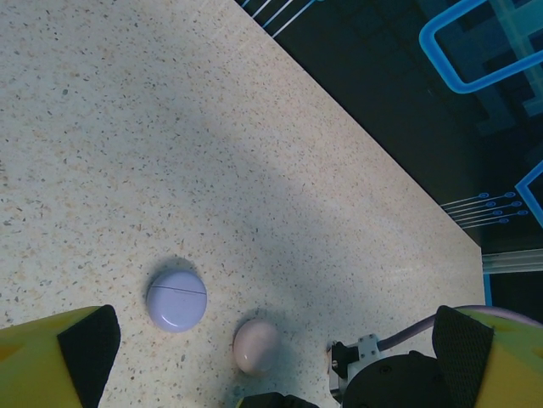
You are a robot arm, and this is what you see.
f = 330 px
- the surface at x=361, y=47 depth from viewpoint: 444 mm
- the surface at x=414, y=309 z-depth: 536 mm
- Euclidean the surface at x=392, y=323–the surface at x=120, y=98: 458 mm
